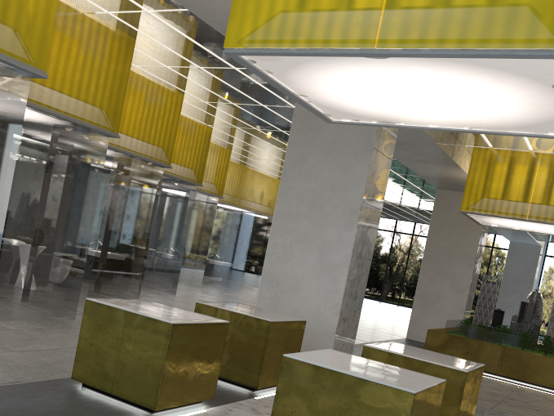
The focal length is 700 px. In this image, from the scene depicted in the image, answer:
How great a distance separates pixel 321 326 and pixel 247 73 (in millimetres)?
5816

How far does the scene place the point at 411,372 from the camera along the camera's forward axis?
331 inches

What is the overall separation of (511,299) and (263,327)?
39.3 metres

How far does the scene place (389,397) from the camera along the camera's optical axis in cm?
710

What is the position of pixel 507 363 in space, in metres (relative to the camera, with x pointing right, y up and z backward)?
(5.72, -4.06, -20.41)

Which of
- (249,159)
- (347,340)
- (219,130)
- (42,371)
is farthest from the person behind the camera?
(249,159)

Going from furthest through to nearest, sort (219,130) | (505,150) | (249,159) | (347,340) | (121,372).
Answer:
(249,159)
(219,130)
(505,150)
(347,340)
(121,372)

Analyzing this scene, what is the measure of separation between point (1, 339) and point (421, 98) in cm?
675

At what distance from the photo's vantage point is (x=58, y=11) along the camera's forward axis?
470 inches

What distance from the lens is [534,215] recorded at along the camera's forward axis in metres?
20.3

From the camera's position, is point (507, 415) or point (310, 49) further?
point (507, 415)

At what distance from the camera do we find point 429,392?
767cm

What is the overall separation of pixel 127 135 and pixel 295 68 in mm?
9975

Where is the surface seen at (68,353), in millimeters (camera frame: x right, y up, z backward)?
(-3145, -2260, -10379)

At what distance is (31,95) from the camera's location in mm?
11580

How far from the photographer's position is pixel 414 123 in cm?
1001

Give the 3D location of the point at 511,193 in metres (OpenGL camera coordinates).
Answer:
(5.78, 0.34, -20.59)

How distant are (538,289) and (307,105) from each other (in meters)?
17.0

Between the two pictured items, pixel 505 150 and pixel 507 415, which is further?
pixel 505 150

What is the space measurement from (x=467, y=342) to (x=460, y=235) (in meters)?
6.57

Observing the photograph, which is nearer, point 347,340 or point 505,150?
point 347,340

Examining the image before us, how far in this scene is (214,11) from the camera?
10182 millimetres

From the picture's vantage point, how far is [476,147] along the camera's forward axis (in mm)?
21041
